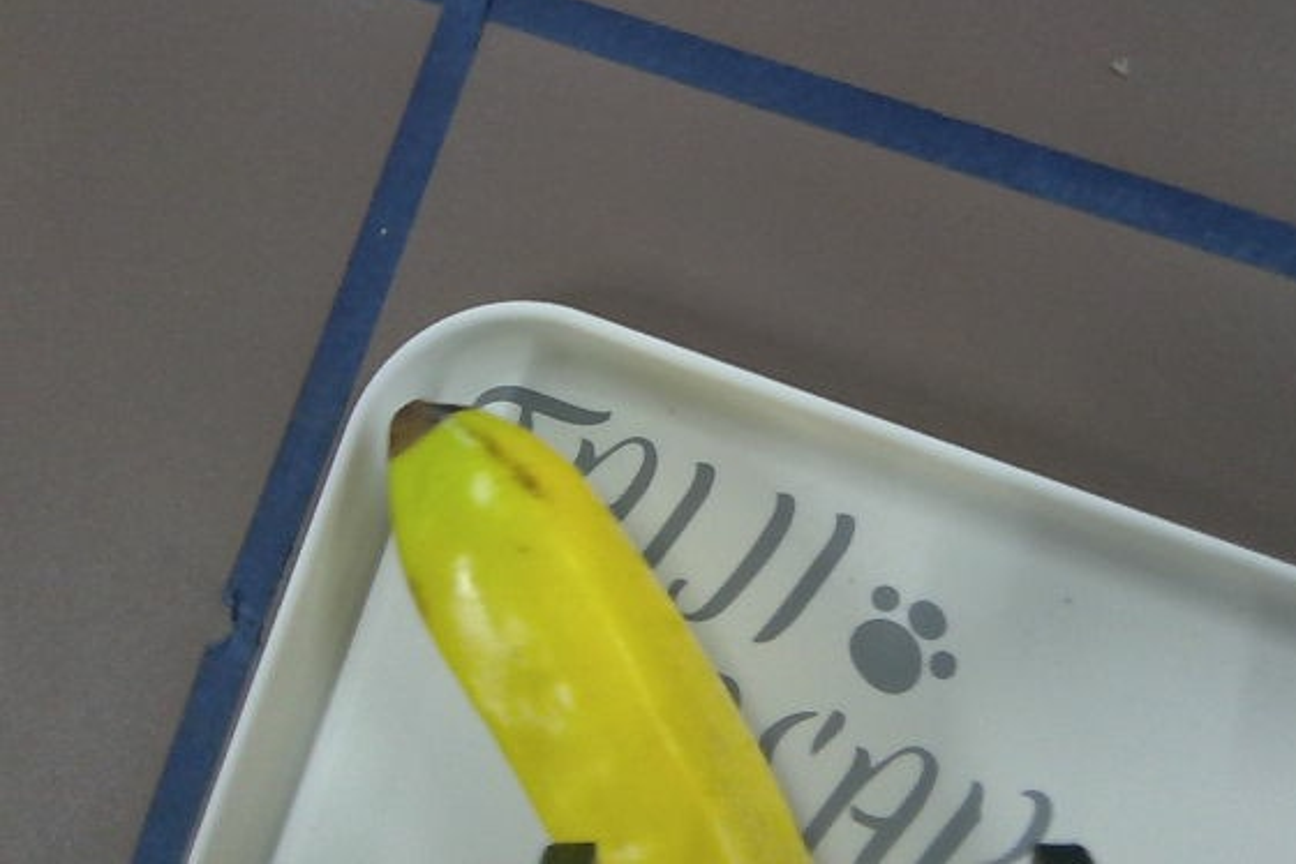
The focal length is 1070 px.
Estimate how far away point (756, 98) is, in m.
0.212
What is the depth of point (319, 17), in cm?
22.2
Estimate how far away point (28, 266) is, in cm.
22.5
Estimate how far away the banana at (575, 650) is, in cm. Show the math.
Physical size ≈ 3.7 cm
Edge pixels: (476, 710), (666, 597)
Size in pixels = √((666 − 476)² + (710 − 597)²) = 221 px
Distance = focal length × physical size ÷ size in pixels = 1070 × 3.7 ÷ 221 = 17.9 cm
